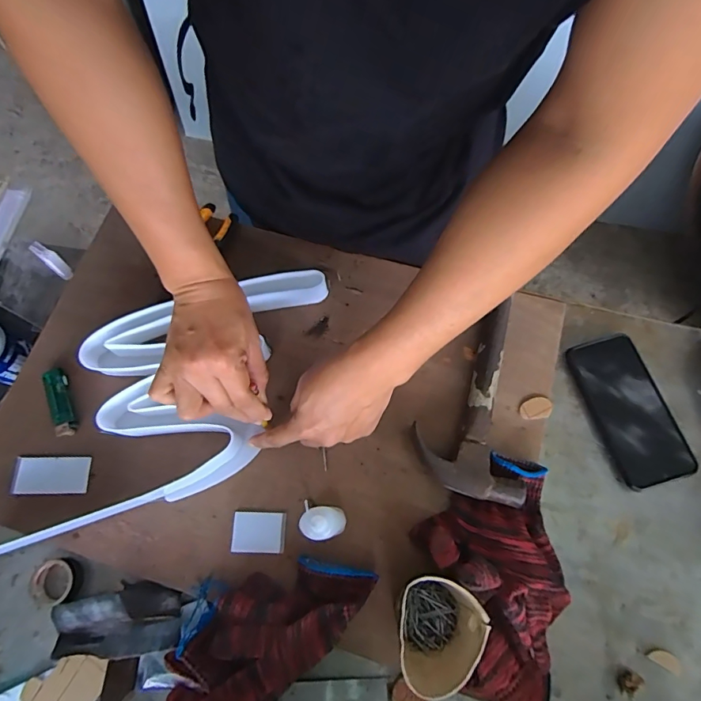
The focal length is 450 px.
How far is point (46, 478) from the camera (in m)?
0.490
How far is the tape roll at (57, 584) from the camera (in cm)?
46.3
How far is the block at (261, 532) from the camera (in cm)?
46.7
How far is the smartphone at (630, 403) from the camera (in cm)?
50.8
